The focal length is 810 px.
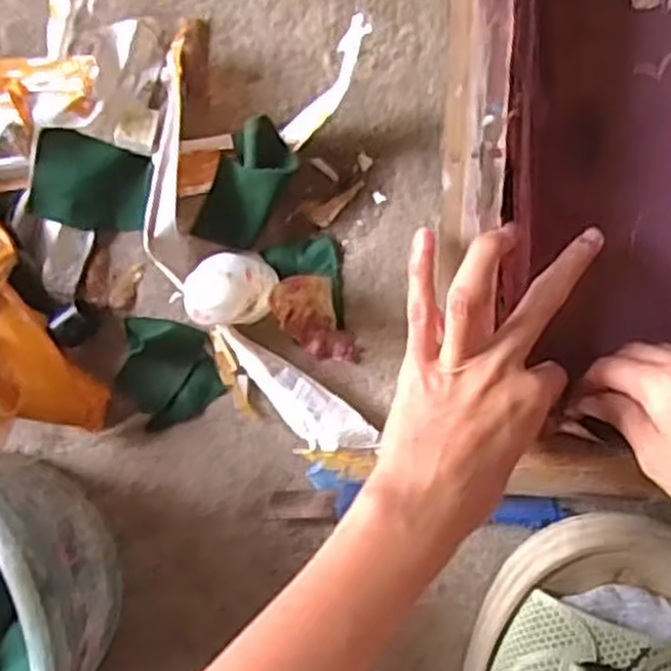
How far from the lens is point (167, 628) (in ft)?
1.618

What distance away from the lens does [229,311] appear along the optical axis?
413 mm

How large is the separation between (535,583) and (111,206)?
0.333 metres

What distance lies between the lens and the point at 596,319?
16.60 inches

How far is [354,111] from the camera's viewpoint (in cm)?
47.9

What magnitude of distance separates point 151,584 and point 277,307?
19.2 centimetres

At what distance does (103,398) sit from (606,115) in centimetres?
32.4

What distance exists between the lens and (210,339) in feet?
1.595

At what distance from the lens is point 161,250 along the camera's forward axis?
460mm

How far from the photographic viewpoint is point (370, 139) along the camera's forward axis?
1.575ft

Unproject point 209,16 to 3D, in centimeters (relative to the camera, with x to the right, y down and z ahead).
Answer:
(-7.5, -19.1, 48.6)

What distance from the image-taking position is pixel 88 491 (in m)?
0.497

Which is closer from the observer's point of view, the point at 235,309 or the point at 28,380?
the point at 235,309

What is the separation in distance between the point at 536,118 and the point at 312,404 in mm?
198

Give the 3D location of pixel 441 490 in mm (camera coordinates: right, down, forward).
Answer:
(46, 67, 345)

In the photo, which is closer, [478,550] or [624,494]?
[624,494]

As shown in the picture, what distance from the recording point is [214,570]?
49.1 cm

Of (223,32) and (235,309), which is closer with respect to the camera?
(235,309)

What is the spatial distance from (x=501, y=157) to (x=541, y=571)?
22.1cm

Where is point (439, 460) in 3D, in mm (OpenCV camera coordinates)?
(45, 54, 351)

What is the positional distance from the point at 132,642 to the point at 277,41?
375 millimetres
